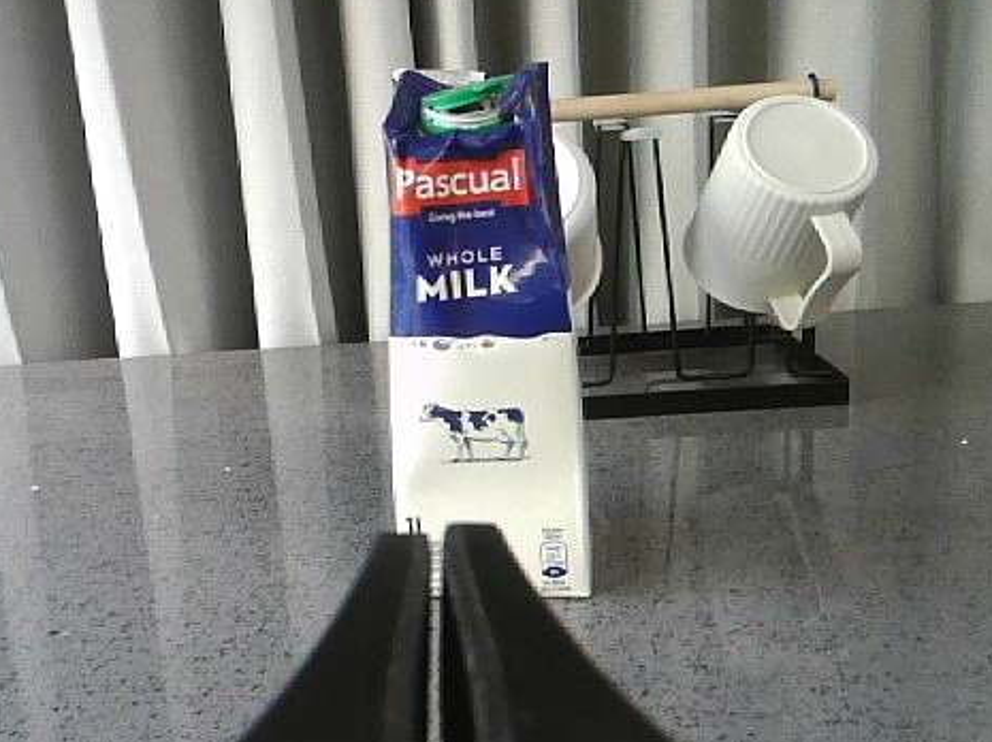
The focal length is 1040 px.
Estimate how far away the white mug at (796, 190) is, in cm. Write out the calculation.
True span ≈ 12.0 cm
Opposite edges: (747, 310), (832, 105)
Span in pixels = sqrt((832 - 747)^2 + (310 - 105)^2) = 222 px
Depth = focal length * true span / span in pixels = 1040 * 12.0 / 222 = 56.2 cm
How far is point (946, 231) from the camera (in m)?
0.808
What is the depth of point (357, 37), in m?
0.733
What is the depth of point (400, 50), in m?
0.733
